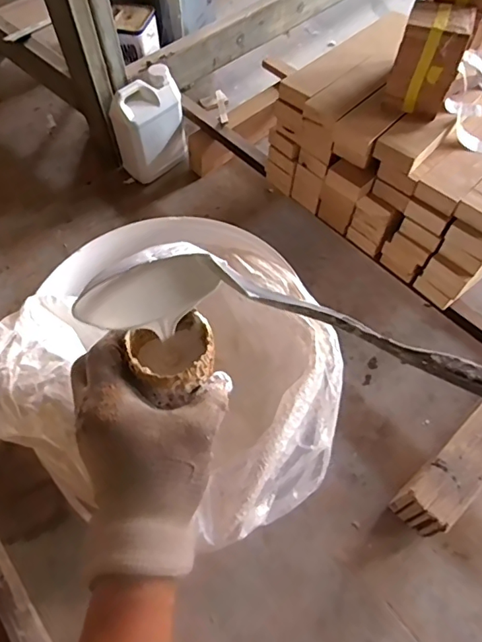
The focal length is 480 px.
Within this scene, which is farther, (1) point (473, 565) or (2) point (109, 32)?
(2) point (109, 32)

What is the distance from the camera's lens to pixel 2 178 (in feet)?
3.466

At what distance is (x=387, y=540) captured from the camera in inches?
28.71

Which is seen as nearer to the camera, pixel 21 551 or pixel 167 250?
pixel 167 250

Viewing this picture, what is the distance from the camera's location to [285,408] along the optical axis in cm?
39.8

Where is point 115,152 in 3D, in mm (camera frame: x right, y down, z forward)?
(-283, -382, 1046)

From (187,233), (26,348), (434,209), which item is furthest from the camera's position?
(434,209)

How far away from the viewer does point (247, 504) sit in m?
0.371

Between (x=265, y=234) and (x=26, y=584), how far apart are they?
711 mm

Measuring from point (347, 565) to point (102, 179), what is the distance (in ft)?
2.857

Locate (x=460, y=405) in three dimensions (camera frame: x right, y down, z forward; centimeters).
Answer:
(34.8, 12.9, 79.6)

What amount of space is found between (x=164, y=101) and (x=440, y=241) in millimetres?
607

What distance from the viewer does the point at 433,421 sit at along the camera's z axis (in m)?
0.806

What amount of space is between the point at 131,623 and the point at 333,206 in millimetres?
656

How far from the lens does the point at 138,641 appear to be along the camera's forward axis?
28.4 cm

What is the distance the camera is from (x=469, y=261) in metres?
0.679

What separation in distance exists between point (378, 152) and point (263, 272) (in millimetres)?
308

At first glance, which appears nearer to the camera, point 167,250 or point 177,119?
point 167,250

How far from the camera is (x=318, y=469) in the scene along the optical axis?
433 millimetres

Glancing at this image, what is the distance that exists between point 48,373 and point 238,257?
22.5cm

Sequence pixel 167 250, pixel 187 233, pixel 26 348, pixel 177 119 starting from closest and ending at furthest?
pixel 167 250, pixel 26 348, pixel 187 233, pixel 177 119

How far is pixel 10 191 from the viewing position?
1.042 metres

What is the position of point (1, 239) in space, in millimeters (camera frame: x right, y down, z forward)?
(-502, -173, 983)
